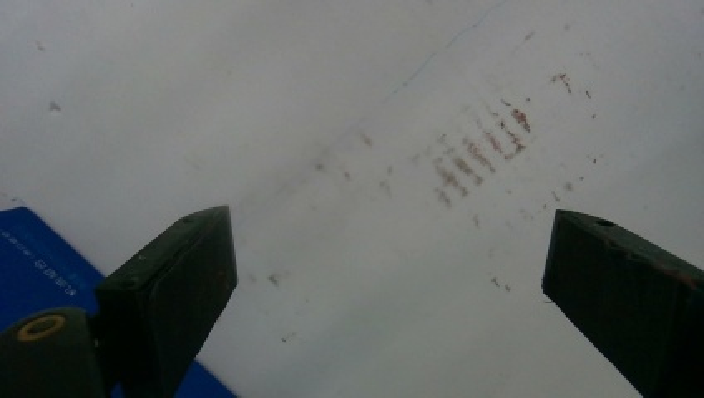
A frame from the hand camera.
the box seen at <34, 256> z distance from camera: 19 centimetres
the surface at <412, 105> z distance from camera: 21 centimetres
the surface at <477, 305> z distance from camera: 24 centimetres
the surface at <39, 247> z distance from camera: 20 centimetres
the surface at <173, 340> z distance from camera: 7 centimetres
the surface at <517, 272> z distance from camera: 24 centimetres
